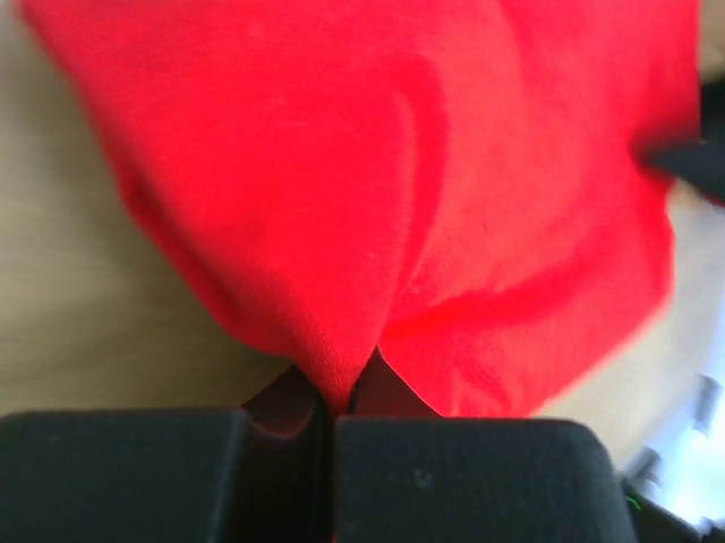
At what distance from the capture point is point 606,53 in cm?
20.5

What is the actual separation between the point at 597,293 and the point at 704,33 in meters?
0.20

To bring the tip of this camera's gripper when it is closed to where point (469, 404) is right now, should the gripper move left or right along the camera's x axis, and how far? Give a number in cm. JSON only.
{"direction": "right", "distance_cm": 4.8}

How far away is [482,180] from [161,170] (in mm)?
112

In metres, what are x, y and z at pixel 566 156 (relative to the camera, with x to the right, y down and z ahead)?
(0.092, -0.055, 0.201)

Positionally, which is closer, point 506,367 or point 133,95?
point 133,95

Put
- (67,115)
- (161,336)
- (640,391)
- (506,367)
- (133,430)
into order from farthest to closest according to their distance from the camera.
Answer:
(640,391) > (506,367) > (161,336) > (67,115) > (133,430)

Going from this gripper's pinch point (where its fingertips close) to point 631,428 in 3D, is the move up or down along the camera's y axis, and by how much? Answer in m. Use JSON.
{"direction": "down", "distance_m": 0.131}

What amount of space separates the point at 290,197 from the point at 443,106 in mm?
63

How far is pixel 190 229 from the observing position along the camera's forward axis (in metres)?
0.11

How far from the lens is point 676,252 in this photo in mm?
374

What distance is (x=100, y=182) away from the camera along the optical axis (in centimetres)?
10.1

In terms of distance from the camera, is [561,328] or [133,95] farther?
[561,328]

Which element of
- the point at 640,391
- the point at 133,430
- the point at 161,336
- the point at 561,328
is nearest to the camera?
the point at 133,430

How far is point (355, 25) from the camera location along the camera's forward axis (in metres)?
0.12

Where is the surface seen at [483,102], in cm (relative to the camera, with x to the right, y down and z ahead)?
(4.2, -6.3, 15.8)

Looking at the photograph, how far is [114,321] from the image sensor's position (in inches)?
4.37

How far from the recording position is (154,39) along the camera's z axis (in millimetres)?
98

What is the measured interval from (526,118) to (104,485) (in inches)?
7.35

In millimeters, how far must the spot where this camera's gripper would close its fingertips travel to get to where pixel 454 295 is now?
47

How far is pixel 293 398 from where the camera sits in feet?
0.28

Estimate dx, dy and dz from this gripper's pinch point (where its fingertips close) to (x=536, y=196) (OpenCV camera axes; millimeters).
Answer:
(81, -54, 43)

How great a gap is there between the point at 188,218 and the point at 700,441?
2.774 ft

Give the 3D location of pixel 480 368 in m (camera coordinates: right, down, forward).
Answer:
(0.047, 0.037, 0.180)

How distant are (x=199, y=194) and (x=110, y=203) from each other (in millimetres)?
20

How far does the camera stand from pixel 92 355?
4.31 inches
